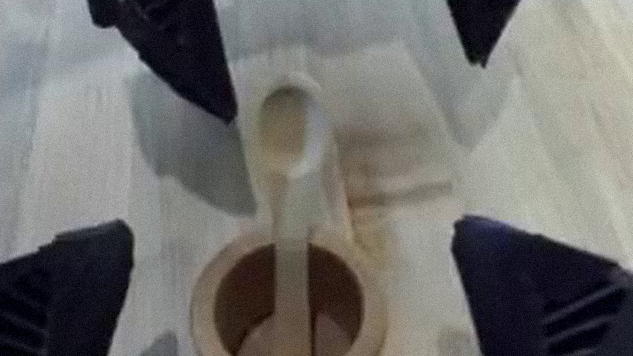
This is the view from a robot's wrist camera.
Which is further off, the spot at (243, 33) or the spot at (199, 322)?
the spot at (243, 33)

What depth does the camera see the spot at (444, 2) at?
roughly 0.370 metres

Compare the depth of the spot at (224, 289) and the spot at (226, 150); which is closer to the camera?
the spot at (224, 289)

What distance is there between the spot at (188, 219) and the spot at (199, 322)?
roughly 0.094 metres

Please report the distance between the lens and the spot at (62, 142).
roughly 0.312 metres

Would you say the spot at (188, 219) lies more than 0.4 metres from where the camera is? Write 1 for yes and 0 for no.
0

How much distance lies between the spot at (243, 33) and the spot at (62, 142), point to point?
roughly 0.106 metres

